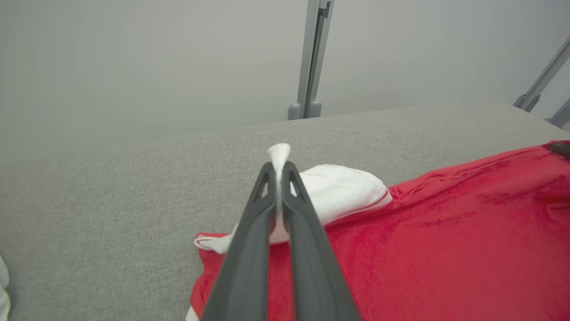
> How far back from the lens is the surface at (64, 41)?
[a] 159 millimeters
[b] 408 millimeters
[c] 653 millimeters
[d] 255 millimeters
b
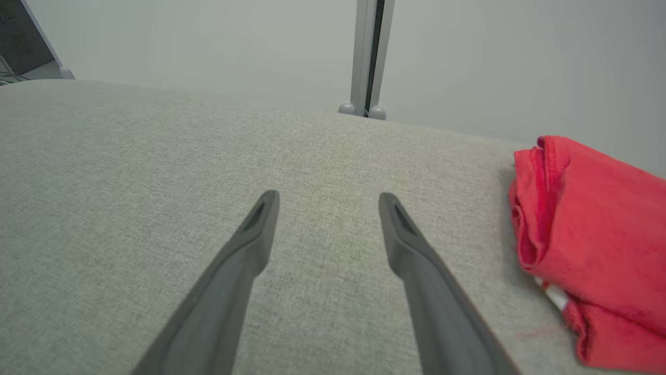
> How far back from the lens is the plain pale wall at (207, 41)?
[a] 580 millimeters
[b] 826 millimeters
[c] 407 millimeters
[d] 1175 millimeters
a
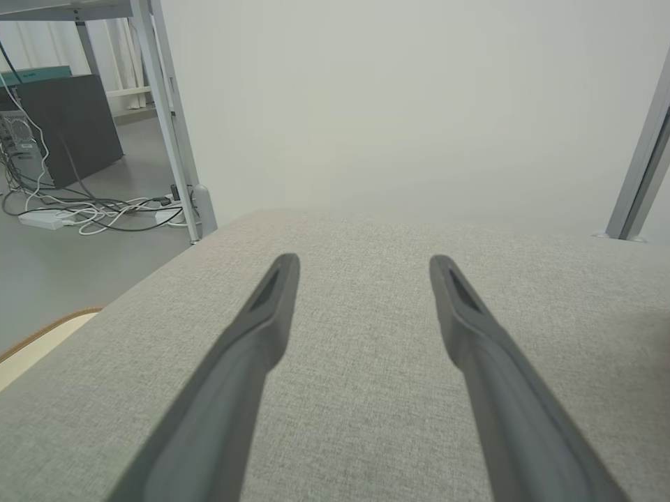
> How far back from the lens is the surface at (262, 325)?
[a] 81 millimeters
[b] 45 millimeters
a
